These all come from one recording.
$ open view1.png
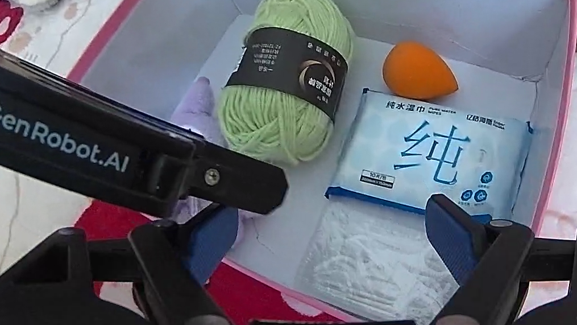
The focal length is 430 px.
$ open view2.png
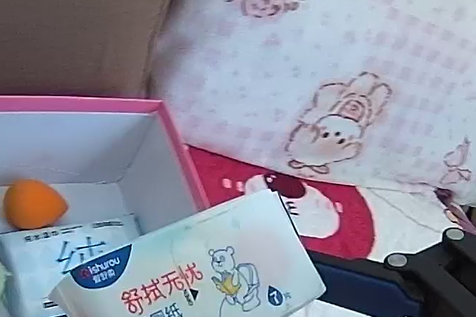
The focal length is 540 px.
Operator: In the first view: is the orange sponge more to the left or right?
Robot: right
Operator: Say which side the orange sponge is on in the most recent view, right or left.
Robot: left
